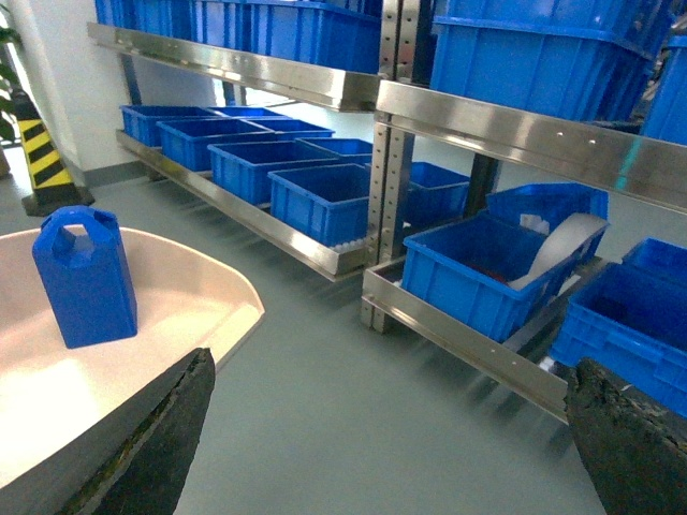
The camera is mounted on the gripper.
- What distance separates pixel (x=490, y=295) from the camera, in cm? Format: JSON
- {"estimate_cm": 106.0}
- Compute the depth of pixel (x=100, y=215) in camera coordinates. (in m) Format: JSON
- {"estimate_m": 0.294}
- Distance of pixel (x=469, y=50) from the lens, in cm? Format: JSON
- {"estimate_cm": 87.5}
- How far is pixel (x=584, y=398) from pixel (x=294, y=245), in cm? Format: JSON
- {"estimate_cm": 150.4}
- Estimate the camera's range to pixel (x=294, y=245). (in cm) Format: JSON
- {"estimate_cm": 157.2}
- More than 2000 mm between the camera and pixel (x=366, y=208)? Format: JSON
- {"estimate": false}
